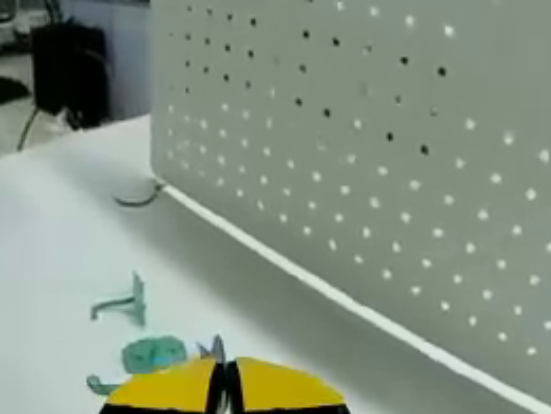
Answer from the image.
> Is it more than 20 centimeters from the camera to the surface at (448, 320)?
yep
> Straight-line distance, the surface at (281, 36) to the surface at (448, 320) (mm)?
Around 243 millimeters.
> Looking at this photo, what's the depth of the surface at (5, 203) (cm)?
42.1 centimeters.
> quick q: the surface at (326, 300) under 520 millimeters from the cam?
yep
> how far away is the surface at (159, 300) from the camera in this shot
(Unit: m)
It's about 0.347 meters away.
